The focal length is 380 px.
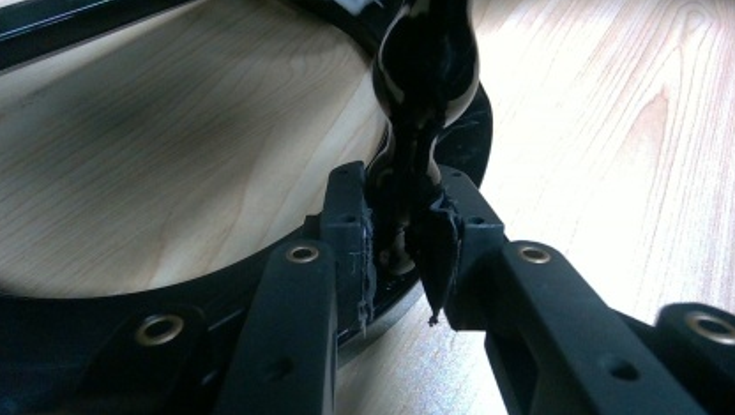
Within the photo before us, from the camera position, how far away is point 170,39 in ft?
0.645

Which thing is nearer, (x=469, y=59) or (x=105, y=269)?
(x=469, y=59)

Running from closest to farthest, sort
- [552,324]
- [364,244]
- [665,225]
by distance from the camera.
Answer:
[552,324] < [364,244] < [665,225]

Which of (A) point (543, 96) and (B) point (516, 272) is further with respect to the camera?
(A) point (543, 96)

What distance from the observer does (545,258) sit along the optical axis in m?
0.074

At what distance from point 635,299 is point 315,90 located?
0.151 meters

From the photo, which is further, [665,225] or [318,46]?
[318,46]

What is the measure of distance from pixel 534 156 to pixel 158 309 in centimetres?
14.8

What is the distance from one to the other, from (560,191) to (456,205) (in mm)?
86

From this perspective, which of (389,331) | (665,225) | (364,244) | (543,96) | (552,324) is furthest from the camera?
(543,96)

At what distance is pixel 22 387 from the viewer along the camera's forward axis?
0.087 metres

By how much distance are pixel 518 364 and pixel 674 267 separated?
103 millimetres

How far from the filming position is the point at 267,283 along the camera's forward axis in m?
0.067

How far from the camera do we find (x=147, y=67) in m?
0.183

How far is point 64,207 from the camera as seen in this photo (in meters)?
0.137

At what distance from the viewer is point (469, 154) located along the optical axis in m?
0.149

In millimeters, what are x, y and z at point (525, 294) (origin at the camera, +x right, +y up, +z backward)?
(27, -15, -64)

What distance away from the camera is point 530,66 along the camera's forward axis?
19.7 centimetres

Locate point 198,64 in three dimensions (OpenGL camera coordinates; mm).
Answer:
(-82, 70, -186)

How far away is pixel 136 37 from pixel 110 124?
0.064 meters

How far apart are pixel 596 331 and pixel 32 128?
0.206 meters

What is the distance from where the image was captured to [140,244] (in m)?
0.130

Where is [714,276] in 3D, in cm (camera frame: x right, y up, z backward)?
(12.0, -2.4, -13.1)
